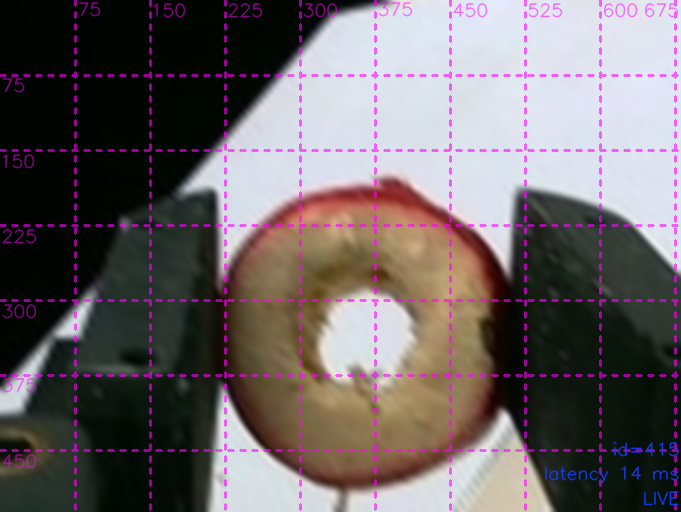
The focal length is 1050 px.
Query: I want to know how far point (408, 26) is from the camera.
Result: 55.1 cm
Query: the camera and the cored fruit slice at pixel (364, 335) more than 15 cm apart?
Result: yes
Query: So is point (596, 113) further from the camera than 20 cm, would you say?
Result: yes
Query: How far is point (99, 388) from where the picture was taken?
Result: 6.9 cm
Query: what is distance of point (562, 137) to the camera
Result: 38.2 cm
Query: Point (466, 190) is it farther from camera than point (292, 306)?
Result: yes
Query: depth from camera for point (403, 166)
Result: 44.0 cm
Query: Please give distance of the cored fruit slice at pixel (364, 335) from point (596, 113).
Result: 11.5 cm
